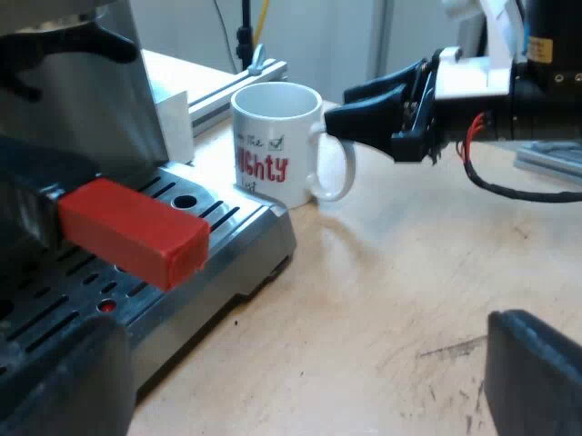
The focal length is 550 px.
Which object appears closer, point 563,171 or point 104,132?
point 104,132

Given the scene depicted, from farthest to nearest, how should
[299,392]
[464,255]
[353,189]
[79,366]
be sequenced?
[353,189]
[464,255]
[299,392]
[79,366]

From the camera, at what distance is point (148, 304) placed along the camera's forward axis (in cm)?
33.4

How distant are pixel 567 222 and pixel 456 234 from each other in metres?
0.110

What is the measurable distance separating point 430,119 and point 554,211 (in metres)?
0.217

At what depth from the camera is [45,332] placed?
12.34 inches

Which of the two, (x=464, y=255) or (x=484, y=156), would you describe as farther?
(x=484, y=156)

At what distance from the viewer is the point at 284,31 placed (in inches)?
56.56

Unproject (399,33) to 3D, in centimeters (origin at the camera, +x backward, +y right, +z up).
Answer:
(-132.9, 24.2, 47.6)

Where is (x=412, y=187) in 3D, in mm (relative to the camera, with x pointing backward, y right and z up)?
(-556, 115, 45)

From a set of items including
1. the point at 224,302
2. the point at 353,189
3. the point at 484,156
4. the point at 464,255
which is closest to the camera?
the point at 224,302

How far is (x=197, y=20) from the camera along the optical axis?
148.0cm

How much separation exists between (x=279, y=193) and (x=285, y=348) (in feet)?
0.557

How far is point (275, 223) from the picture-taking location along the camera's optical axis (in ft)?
1.365

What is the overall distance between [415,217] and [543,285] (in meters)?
0.125

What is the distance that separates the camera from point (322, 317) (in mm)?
407

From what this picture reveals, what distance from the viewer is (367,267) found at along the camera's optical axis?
454 mm

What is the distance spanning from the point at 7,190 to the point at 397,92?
296 mm

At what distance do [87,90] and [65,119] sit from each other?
0.026 meters

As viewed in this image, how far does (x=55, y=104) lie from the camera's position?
361 mm

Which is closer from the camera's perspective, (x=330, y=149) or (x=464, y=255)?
(x=464, y=255)

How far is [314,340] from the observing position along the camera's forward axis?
0.388 metres

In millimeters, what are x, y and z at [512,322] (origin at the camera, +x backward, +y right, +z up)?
(-106, 41, -18)
